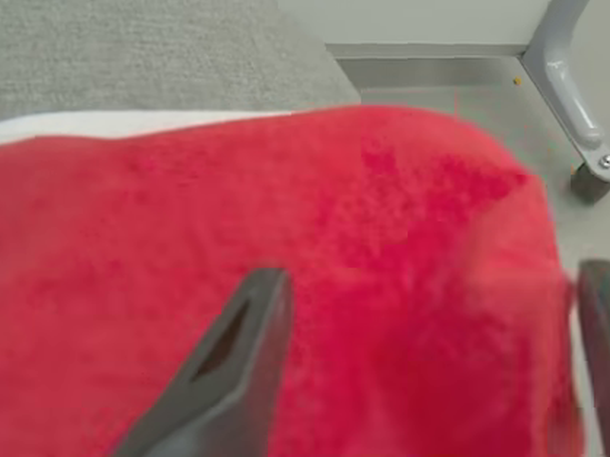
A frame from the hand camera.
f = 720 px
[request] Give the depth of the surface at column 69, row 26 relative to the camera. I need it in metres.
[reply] Roughly 0.251 metres.
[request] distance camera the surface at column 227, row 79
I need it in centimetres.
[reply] Roughly 25.6 centimetres.
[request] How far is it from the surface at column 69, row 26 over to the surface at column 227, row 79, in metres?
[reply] Roughly 0.054 metres.
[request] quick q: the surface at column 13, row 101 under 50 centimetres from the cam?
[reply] Yes.
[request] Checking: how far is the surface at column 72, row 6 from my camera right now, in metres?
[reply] Roughly 0.258 metres.
